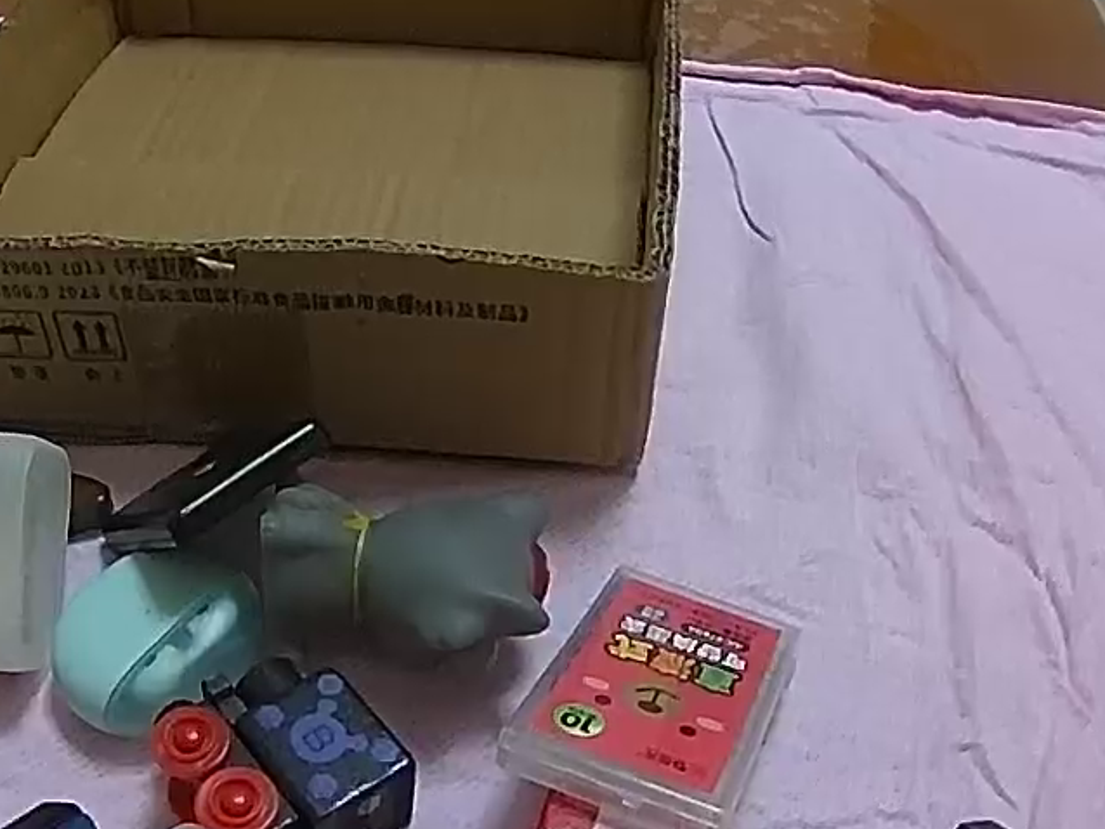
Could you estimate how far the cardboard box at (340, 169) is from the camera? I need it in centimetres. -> I'd say 46.5 cm.
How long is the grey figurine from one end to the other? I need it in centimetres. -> Roughly 7.0 cm at its longest.
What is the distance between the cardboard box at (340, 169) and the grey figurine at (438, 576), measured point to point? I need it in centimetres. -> Estimated: 21.9 cm.
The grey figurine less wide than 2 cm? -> No.
